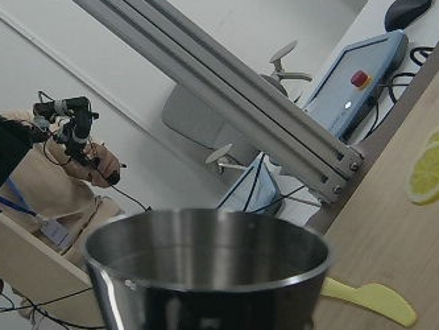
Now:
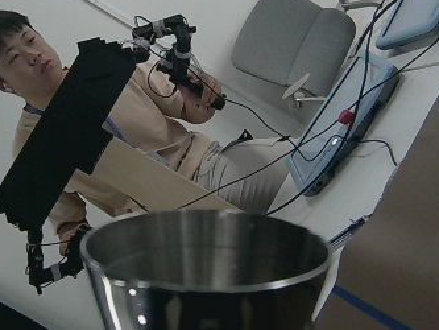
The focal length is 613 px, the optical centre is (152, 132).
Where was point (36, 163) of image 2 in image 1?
out of view
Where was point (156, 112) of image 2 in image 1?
[62, 175]
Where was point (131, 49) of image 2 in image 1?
[29, 128]
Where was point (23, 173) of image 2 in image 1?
out of view
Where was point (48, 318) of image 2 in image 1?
out of view
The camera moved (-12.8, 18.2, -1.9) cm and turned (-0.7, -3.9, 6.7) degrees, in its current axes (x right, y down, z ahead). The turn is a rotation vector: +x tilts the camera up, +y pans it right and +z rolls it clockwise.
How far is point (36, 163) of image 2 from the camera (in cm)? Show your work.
Match in image 1: out of view, so can't triangulate
Depth ≈ 126.9 cm
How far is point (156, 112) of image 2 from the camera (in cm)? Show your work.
Match in image 1: (62, 175)
Lens distortion: small
With the camera's turn undone = (62, 175) rotated by (0.7, 3.9, -6.7) degrees = (109, 175)
Shift in y = 175 − 112 = 63 px
Pixels from centre = 175 − 132 = 43 px
Depth = (focal length × move down − pixels from centre × move ahead) ÷ shift = (613 × 18.2 − 43 × (-1.9)) ÷ 63 = (11156.6 − (-81.7)) ÷ 63 = 11238.3 ÷ 63 = 178.4 cm
